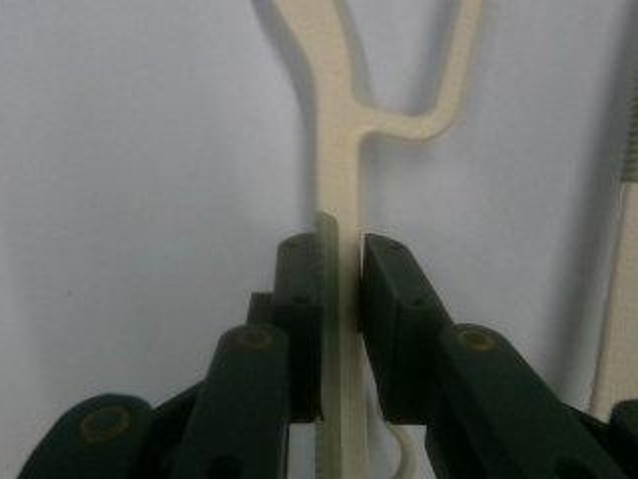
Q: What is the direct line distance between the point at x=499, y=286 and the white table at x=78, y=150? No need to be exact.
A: Roughly 5 in.
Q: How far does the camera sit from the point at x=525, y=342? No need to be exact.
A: Roughly 5 in.
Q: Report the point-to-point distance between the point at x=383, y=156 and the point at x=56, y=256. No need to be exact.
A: Roughly 4 in.
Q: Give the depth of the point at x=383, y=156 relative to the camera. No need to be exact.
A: Roughly 5 in.
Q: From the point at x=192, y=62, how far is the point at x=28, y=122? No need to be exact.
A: Roughly 2 in.
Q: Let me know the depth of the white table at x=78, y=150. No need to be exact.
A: Roughly 5 in.
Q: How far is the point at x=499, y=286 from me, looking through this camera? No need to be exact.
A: Roughly 5 in.
